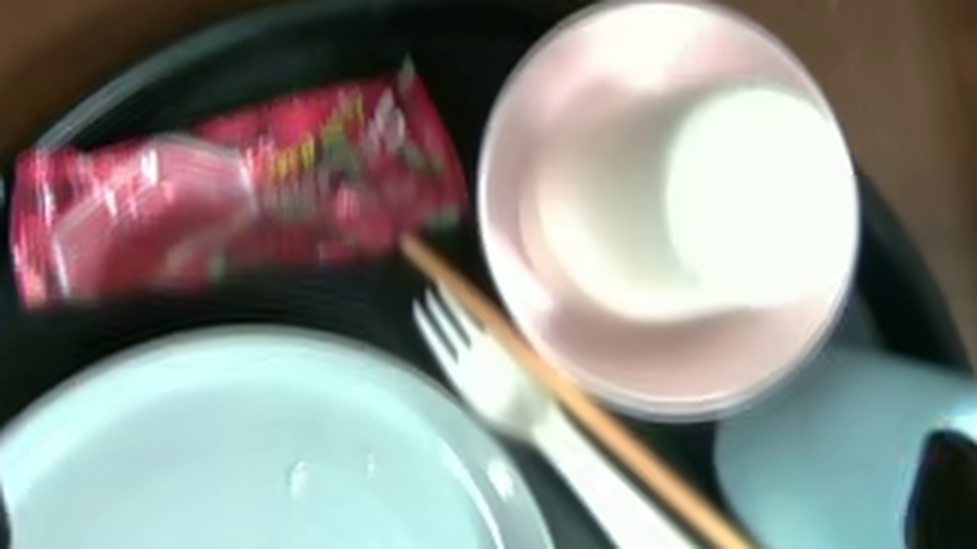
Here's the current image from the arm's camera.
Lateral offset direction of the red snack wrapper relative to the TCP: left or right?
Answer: Left
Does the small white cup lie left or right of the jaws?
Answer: Right
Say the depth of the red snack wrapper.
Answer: 29 cm
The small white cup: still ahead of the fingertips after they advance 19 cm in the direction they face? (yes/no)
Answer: No
